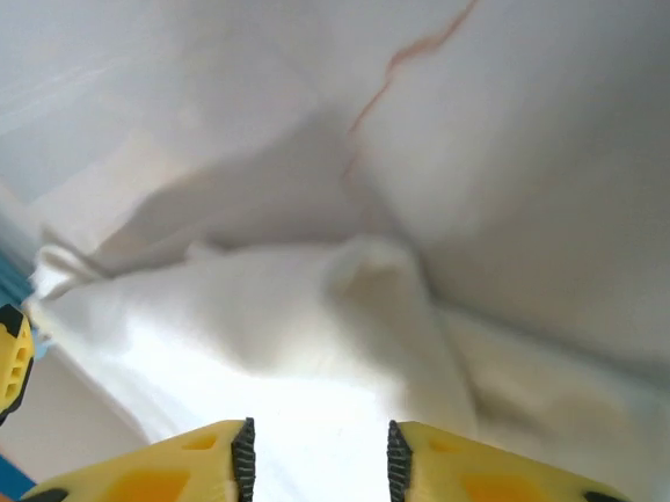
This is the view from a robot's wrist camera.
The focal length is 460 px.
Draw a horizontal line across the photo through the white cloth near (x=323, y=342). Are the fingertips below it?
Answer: Yes.
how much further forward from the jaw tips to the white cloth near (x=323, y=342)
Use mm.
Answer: 14 millimeters.
